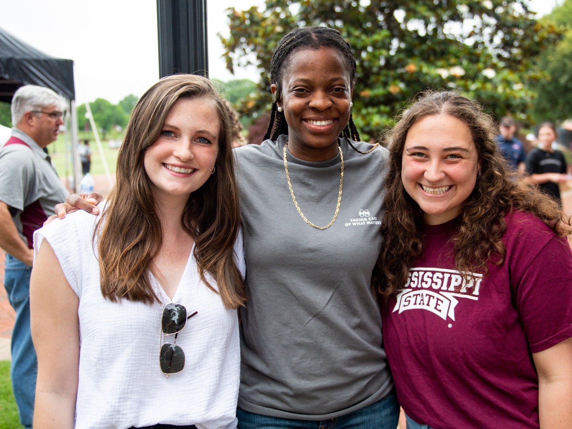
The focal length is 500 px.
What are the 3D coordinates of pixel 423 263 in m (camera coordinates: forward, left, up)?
(1.77, -0.49, -0.18)

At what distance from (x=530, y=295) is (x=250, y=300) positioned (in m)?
0.92

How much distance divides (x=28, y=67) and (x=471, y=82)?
639cm

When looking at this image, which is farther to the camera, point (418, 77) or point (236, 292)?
point (418, 77)

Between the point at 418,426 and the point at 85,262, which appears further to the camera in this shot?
the point at 418,426

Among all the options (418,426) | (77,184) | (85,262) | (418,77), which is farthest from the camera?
(77,184)

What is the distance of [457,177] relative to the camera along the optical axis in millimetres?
1644

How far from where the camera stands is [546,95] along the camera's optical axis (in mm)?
26981

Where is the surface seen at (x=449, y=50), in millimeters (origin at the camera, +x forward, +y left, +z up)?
(6883, -2278, 2281)

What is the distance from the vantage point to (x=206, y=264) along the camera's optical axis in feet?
5.36

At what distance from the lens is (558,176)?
614cm

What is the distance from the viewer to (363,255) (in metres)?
1.77

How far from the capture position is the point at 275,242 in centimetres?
173

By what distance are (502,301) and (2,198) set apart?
2.88 metres

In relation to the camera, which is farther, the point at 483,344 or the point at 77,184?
the point at 77,184

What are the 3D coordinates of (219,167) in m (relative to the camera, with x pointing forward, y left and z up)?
(1.77, 0.23, 0.16)

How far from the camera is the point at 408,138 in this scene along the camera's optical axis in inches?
70.3

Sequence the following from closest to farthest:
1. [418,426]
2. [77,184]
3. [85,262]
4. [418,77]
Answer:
[85,262] < [418,426] < [418,77] < [77,184]

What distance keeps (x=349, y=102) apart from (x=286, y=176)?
1.26 feet

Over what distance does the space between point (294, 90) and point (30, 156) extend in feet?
7.11

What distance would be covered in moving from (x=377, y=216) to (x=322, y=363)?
58 centimetres

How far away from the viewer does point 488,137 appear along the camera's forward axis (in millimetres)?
1724

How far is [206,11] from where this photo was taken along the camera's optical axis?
2.08 metres
